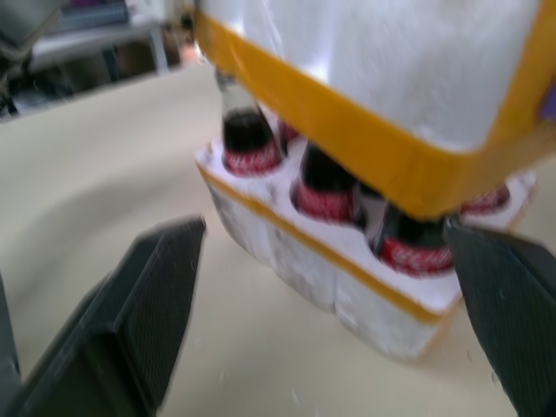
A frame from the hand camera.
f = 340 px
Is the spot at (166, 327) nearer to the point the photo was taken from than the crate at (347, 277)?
yes
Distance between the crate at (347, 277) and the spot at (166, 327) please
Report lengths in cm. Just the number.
19.6
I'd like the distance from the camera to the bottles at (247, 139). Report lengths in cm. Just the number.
30.3
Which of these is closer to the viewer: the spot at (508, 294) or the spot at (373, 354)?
spot at (508, 294)
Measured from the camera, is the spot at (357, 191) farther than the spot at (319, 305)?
no
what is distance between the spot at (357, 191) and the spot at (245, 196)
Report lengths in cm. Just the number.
9.3
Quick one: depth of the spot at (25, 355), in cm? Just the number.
30.1
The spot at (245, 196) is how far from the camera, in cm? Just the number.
29.4
